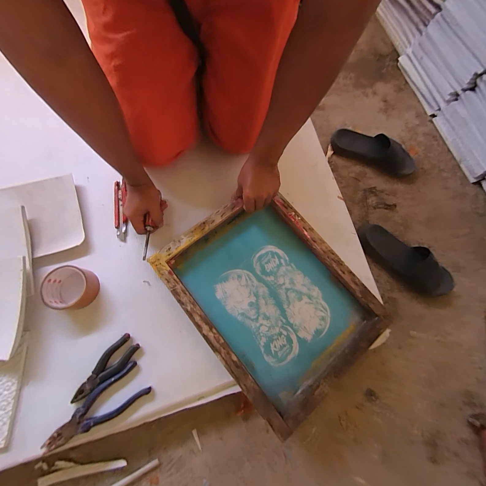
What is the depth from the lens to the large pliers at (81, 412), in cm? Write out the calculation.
Edges: (136, 361), (44, 453)
Actual span parallel to the image plane ≈ 25.0 cm
Span in the image = sqrt((136 - 44)^2 + (453 - 361)^2) = 130 px
Focal length ≈ 230 px
Depth = focal length * actual span / span in the image = 230 * 25.0 / 130 = 44.2 cm
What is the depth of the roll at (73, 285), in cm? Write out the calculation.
Edges: (40, 287), (100, 287)
Actual span parallel to the image plane ≈ 12.8 cm
Span in the image = 100 - 40 = 60 px
Depth = focal length * actual span / span in the image = 230 * 12.8 / 60 = 49.1 cm
